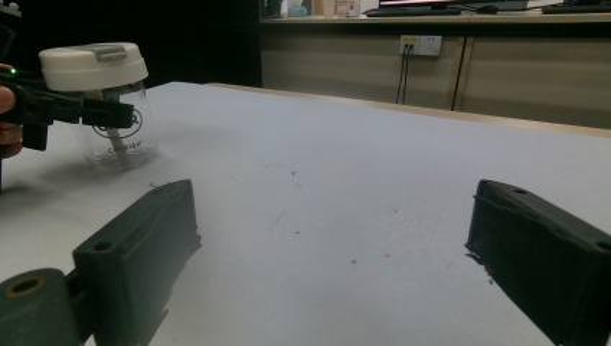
**Distance of the white lid from the lens?**
267 mm.

**Set the gripper width for the white lid: how wide is it?**
I'd put it at 37 mm.

